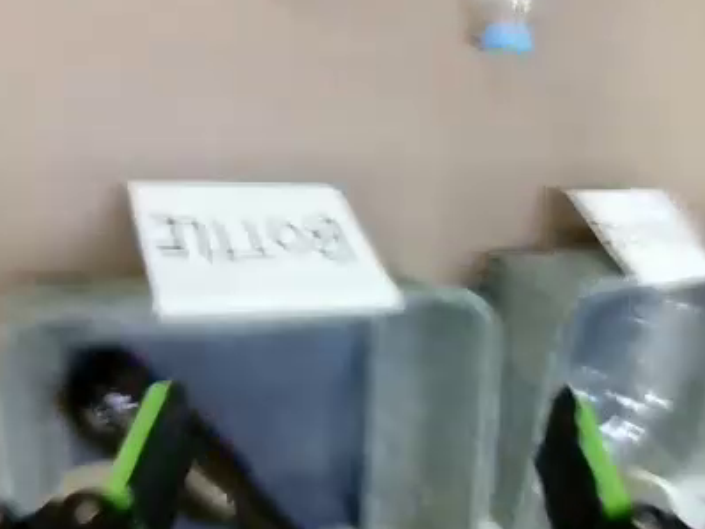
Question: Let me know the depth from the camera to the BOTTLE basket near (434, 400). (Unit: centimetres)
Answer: 44.4 centimetres

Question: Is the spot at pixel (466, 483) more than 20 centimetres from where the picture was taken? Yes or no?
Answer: Yes

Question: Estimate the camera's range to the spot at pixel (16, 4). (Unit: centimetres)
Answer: 30.3 centimetres

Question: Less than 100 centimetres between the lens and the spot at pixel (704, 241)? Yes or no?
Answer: Yes

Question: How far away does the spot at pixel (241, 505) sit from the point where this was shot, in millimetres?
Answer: 372 millimetres

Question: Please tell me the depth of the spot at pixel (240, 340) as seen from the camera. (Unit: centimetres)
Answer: 40.6 centimetres

